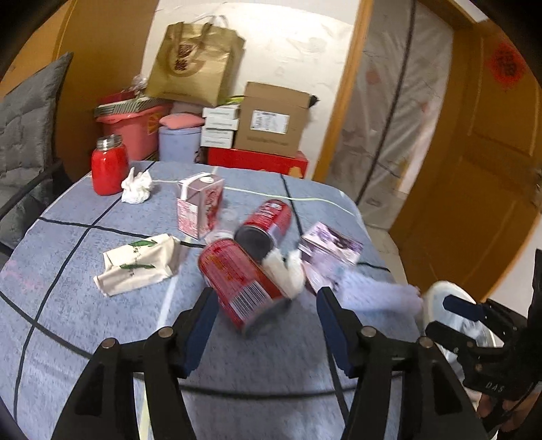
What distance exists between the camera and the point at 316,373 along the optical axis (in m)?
0.15

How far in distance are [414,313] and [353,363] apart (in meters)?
0.21

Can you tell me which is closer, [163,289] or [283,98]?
[163,289]

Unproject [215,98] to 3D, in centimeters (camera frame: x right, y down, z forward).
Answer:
(-18.7, -48.5, 59.6)

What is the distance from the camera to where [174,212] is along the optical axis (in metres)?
0.29

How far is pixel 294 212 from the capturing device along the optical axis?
0.36m

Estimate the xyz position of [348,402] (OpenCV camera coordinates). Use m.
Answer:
(0.069, 0.144, 0.127)

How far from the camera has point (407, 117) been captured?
968mm

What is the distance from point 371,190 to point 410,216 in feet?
1.15

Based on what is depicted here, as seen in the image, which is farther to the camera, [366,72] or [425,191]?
[425,191]

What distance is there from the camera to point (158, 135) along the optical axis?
709mm

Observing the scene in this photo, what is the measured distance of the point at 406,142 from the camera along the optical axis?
107.8 centimetres

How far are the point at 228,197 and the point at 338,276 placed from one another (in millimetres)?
229

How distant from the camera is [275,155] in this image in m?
0.77

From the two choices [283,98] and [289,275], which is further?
[283,98]

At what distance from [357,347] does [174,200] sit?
330 mm

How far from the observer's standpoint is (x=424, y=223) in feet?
3.42

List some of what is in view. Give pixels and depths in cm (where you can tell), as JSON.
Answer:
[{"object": "purple-white carton", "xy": [329, 248], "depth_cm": 23.7}, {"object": "blue table cloth", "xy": [85, 304]}, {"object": "paper bag", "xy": [195, 64], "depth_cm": 48.3}, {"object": "pink tub", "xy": [134, 129], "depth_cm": 56.0}, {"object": "pink carton", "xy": [200, 206], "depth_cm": 22.8}, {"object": "wooden door", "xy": [474, 169]}]
